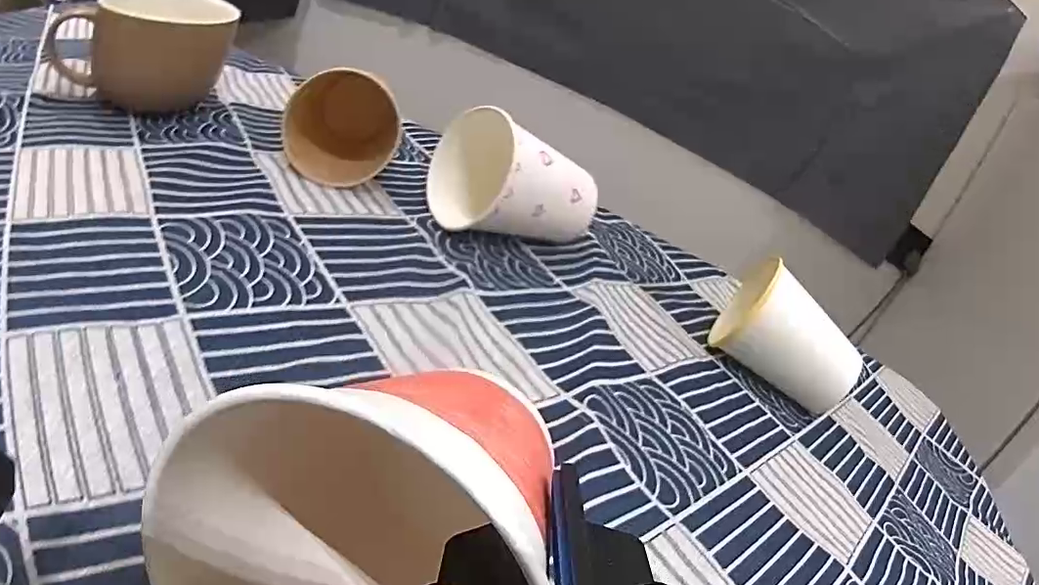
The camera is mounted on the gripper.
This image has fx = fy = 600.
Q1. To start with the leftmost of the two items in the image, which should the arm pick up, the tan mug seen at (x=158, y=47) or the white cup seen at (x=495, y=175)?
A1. the tan mug

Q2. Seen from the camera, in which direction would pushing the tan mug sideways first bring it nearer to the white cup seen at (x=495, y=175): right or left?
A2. right

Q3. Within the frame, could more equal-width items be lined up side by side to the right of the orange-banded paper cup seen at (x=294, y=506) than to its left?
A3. yes

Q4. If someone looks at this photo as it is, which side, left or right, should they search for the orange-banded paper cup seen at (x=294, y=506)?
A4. left

